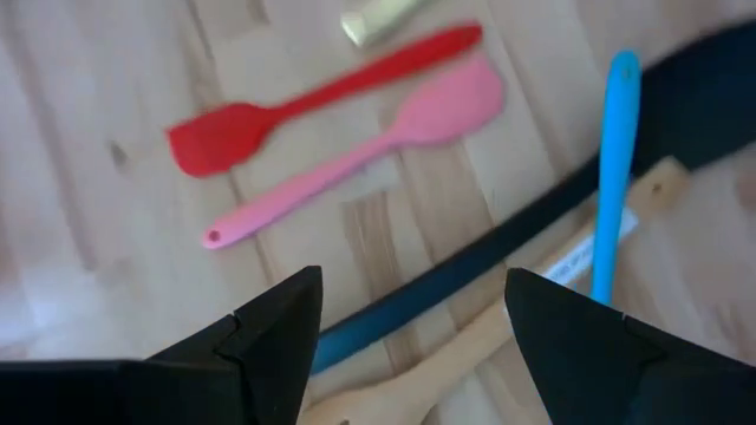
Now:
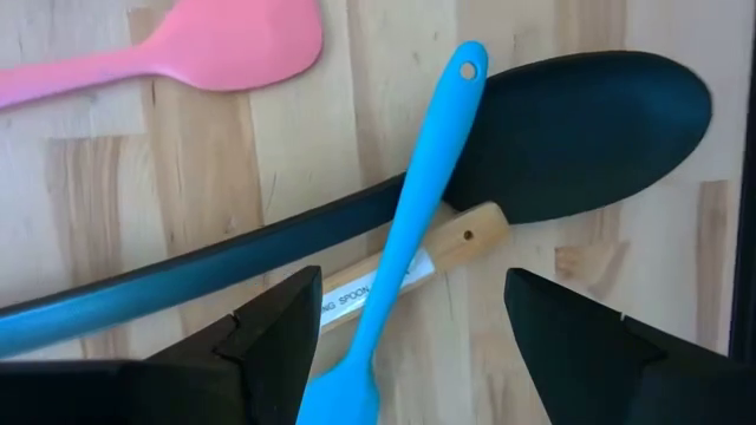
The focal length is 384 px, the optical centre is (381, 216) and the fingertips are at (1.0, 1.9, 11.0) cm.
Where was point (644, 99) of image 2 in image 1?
out of view
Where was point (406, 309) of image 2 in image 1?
[621, 263]
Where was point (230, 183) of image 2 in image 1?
[463, 203]
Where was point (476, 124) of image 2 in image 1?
[638, 106]
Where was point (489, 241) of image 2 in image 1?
[675, 188]
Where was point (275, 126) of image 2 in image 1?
[484, 156]
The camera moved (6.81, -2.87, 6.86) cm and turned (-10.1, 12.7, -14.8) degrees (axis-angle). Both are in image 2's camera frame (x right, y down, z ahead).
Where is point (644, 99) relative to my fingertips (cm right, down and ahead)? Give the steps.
Match in image 1: out of view, so can't triangulate
Estimated depth: about 14.5 cm
Right of the camera: about 10.1 cm
Down from the camera: about -4.5 cm
From the fingertips = (right, down, depth) - fingertips = (10.1, -4.5, 14.5) - (1.0, 1.9, 11.0) = (9.1, -6.4, 3.5) cm
Between the fingers? no
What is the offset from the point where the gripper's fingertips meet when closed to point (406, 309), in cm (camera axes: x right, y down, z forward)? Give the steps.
Match in image 1: (621, 263)
Lens distortion: small
Without the rotation = (621, 263) rotated by (10.1, -12.7, 14.8) degrees = (504, 237)
Parallax in x = 504 - 406 = 98 px
Pixels from centre = 504 - 381 = 123 px
Depth = (focal length * move right - pixels from centre * move ahead) / parallax = (384 * 6.81 - 123 * 6.86) / 98 = (2615.04 - 843.78) / 98 = 1771.26 / 98 = 18.1 cm
Right of the camera = (x - centre x) * depth / focal length = (406 - 381) * 18.1 / 384 = 1.2 cm
Down from the camera = (y - centre y) * depth / focal length = (309 - 216) * 18.1 / 384 = 4.4 cm
From the fingertips = (right, down, depth) - fingertips = (1.2, 4.4, 18.1) - (1.0, 1.9, 11.0) = (0.2, 2.5, 7.1) cm
Between the fingers? no
